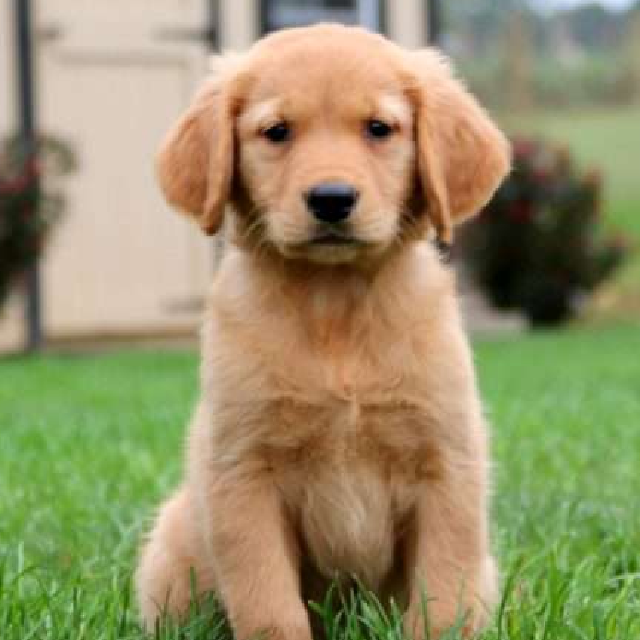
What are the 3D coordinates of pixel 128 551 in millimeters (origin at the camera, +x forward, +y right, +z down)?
(3353, -409, 495)

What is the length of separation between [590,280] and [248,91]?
11.2 meters

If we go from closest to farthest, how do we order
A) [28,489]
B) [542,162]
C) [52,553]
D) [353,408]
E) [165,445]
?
1. [353,408]
2. [52,553]
3. [28,489]
4. [165,445]
5. [542,162]

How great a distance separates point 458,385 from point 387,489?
204 mm

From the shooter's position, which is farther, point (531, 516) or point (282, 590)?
point (531, 516)

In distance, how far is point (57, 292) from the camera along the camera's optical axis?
33.4 feet

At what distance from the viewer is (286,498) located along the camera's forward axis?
2.52m

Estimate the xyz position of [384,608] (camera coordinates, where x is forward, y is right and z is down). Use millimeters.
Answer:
(2708, 111, 498)

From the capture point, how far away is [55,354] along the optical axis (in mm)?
9784

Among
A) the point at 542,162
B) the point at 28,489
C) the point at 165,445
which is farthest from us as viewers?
the point at 542,162

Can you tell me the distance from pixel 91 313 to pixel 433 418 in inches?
315

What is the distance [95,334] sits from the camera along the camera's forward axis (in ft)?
34.1

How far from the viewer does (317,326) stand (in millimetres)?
2544

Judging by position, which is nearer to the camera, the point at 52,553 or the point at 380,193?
the point at 380,193

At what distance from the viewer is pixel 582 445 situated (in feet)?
15.7

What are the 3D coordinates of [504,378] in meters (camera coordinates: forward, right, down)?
(7.93, 0.94, 0.30)

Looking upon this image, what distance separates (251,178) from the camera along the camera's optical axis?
269 centimetres

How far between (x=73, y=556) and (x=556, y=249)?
10288 millimetres

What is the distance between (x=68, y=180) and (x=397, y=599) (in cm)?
789

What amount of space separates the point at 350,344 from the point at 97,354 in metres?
7.46

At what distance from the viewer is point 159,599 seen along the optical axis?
2.75 m

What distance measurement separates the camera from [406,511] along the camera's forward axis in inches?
100
